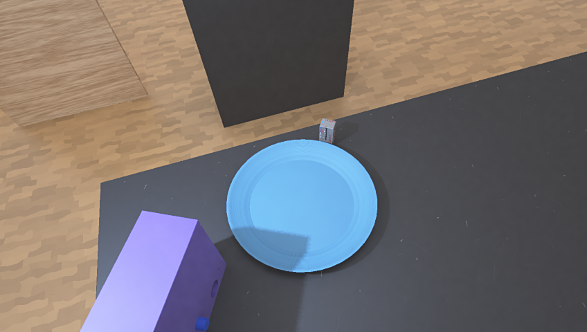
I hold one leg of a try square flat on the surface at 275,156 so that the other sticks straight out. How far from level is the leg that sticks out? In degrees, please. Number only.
63
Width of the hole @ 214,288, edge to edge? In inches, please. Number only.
1
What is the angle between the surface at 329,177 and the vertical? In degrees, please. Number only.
90
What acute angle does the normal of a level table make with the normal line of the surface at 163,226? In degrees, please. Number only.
0
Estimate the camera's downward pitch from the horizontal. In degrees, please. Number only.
55
